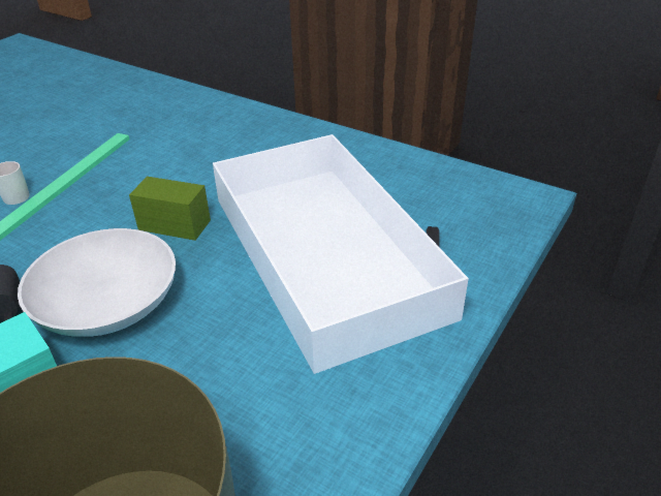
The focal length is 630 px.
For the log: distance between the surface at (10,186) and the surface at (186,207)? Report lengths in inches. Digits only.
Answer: 9.1
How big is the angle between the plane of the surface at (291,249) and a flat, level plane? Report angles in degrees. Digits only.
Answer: 0
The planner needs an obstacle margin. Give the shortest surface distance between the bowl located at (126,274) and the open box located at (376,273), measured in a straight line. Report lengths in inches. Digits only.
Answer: 2.9
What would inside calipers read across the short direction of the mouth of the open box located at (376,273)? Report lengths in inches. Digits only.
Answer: 5.6
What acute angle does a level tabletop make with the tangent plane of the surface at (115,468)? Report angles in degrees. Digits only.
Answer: 83
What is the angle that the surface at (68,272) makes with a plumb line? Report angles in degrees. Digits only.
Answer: 51
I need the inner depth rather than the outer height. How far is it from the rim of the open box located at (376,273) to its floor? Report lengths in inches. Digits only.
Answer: 1.9
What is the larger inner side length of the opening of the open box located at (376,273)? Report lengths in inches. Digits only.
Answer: 11.0
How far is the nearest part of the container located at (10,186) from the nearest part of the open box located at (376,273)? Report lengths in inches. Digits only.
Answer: 8.9
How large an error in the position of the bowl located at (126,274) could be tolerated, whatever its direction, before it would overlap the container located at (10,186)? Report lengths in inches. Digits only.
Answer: 6.1
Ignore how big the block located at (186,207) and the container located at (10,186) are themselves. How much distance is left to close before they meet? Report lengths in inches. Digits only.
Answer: 6.2
